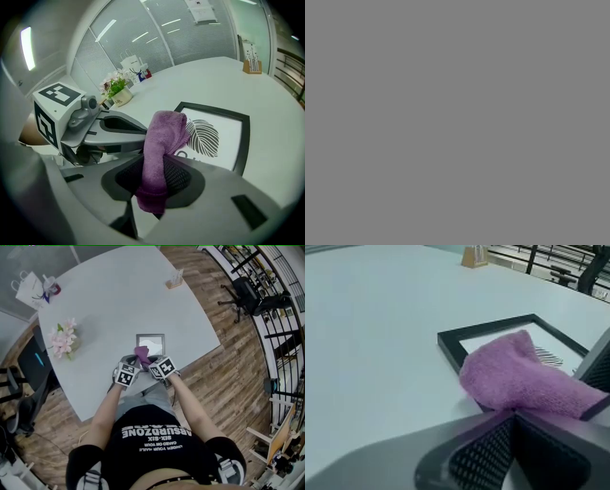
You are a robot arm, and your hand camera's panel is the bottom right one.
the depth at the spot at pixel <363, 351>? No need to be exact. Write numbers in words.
eighteen centimetres
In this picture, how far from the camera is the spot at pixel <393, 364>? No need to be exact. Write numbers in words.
seventeen centimetres
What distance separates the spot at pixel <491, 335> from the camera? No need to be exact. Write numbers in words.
nineteen centimetres
